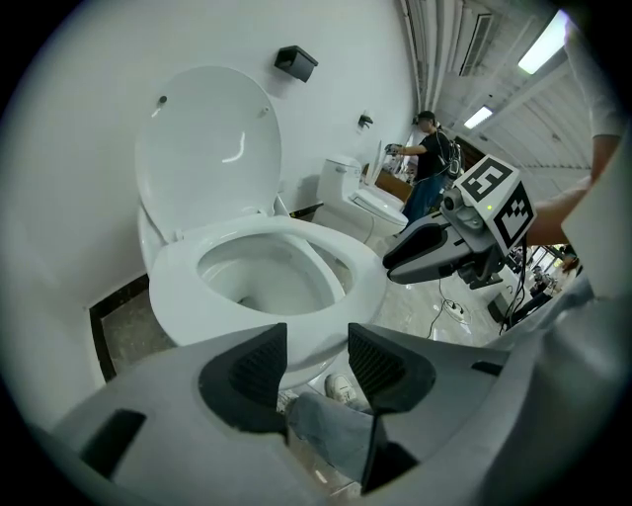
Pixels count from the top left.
From the camera, how far is the toilet seat seen at (366,287), in centimetres? No need to be exact. 15cm
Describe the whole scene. A gripper with dark ridged fingers is held in front of a white toilet with its lid up, beside a white wall. A second gripper with black-and-white square markers is on the right. Behind it, a person in a dark top stands near another toilet in a room with bright ceiling lights.
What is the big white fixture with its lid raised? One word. Toilet
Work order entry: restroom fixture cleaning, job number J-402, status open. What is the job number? J-402
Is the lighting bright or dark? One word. Bright
